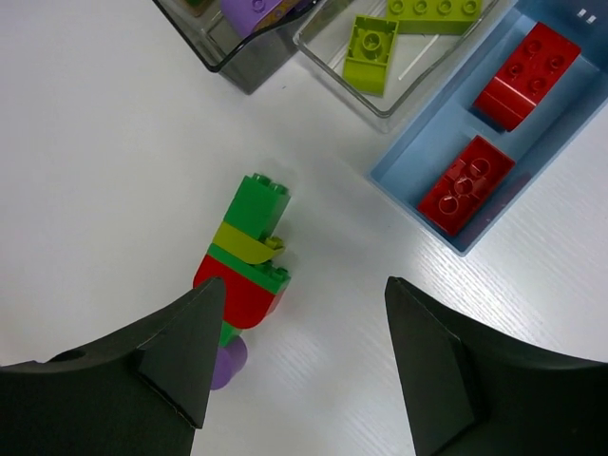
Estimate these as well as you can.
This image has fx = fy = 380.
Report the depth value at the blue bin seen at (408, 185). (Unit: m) 0.280
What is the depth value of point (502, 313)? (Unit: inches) 10.8
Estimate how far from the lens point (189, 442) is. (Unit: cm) 10.7
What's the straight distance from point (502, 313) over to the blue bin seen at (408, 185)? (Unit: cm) 11.7
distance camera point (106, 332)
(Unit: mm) 341
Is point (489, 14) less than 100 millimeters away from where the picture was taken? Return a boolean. False
